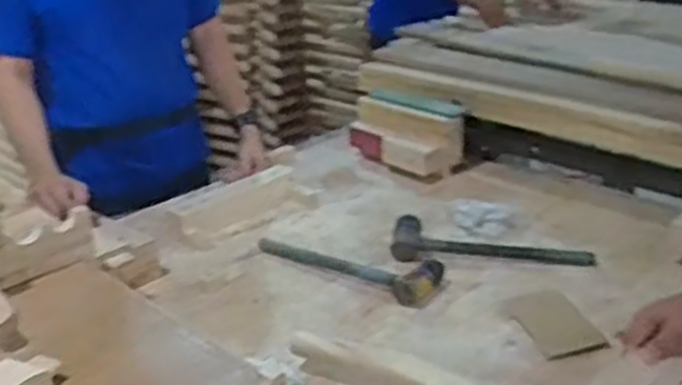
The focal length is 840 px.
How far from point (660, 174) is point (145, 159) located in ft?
3.536

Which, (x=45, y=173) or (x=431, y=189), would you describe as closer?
(x=45, y=173)

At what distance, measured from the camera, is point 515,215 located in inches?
58.94

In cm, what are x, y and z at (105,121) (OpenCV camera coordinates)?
(-43.5, -13.1, 153.5)

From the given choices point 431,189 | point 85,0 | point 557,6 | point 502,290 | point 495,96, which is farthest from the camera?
point 557,6

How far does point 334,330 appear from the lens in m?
1.191

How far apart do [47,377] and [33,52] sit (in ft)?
2.676

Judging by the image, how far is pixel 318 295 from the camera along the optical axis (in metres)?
1.306

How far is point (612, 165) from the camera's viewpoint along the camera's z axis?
6.241ft

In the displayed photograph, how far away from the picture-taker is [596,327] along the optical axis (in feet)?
3.965

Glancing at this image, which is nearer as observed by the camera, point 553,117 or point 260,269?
point 260,269

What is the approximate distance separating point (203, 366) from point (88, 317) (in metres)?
0.202

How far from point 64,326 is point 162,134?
28.41 inches

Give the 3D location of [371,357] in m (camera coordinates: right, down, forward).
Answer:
(0.039, 0.210, 1.071)

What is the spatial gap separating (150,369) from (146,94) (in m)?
0.804

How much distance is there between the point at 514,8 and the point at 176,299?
1651 millimetres

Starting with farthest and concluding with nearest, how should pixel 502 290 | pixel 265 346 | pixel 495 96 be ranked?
pixel 495 96, pixel 502 290, pixel 265 346

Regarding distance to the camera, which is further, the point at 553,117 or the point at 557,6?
the point at 557,6

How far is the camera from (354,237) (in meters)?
1.499

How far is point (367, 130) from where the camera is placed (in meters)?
1.722

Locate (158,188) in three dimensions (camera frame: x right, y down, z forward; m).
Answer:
(-0.373, -0.007, 1.701)

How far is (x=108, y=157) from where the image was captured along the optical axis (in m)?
1.574

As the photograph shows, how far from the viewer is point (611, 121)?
5.336 feet
